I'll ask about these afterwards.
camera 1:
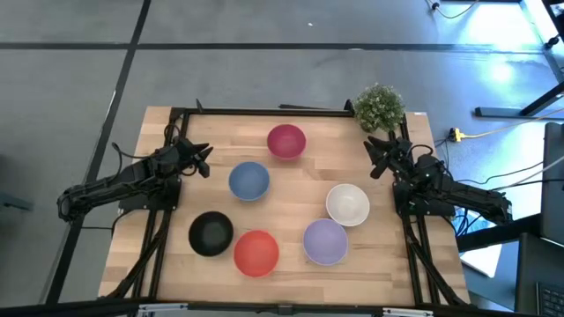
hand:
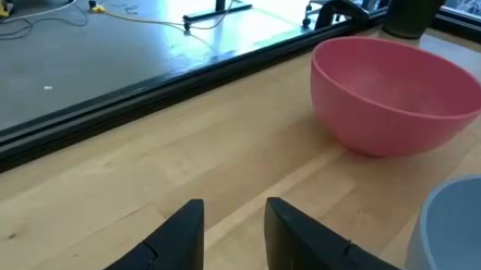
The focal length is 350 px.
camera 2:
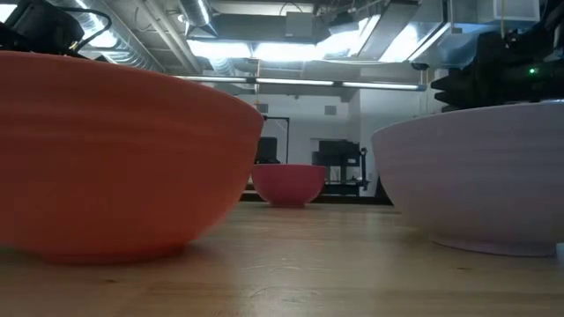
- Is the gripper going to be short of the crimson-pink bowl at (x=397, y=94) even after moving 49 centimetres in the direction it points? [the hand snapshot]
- No.
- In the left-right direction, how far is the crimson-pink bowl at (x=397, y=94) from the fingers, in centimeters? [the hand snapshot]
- Right by 20 centimetres.
